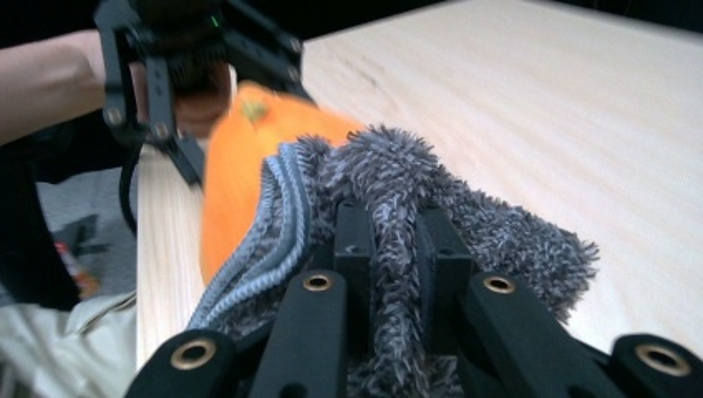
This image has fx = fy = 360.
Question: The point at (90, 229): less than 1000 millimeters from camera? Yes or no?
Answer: no

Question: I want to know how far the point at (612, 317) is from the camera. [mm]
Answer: About 182 millimeters.

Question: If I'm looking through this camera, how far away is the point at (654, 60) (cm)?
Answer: That's 37.7 centimeters.

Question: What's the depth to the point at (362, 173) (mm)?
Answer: 95 millimeters from the camera.

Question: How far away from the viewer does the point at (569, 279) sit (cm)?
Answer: Estimated at 9.1 centimeters.

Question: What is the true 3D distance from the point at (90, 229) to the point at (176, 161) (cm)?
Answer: I get 144.4 centimeters.

